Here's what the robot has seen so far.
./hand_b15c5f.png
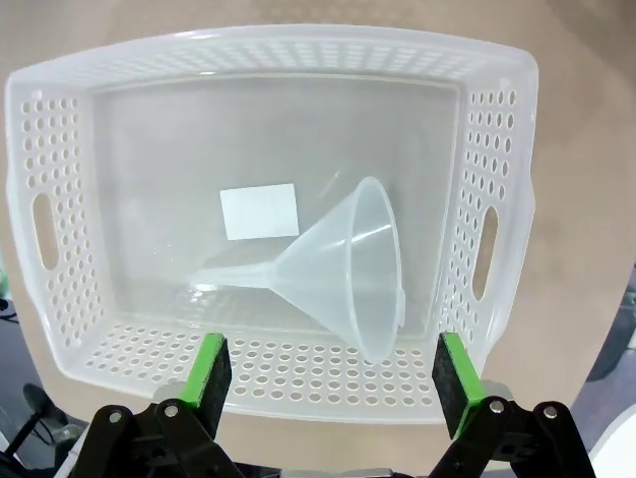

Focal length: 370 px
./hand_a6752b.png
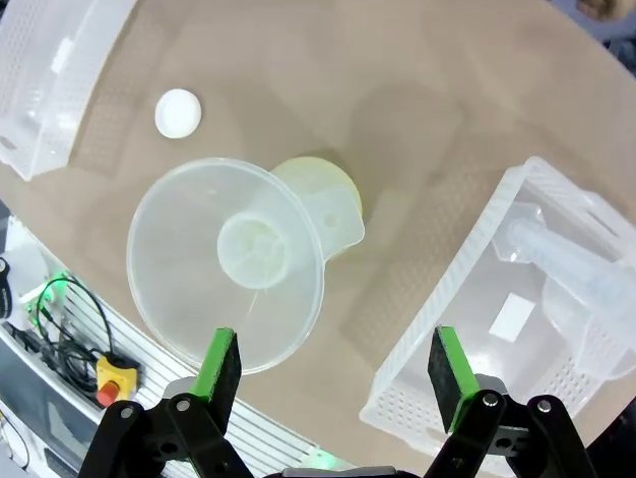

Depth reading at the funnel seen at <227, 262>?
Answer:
21.1 cm
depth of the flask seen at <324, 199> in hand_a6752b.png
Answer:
14.7 cm
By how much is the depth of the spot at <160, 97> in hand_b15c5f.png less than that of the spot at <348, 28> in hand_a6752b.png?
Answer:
9.8 cm
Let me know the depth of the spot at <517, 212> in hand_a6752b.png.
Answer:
33.1 cm
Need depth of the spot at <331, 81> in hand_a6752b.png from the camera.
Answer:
33.7 cm
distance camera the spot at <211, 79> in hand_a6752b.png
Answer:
35.5 cm
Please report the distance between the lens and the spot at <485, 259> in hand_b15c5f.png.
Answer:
25.1 cm
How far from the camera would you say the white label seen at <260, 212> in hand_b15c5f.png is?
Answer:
24.6 cm
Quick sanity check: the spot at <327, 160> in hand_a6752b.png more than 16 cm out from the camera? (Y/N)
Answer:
Y
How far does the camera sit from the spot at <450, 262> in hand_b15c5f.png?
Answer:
24.0 cm
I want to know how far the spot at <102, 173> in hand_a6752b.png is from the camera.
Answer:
40.3 cm
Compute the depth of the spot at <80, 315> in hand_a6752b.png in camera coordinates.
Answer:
64.5 cm
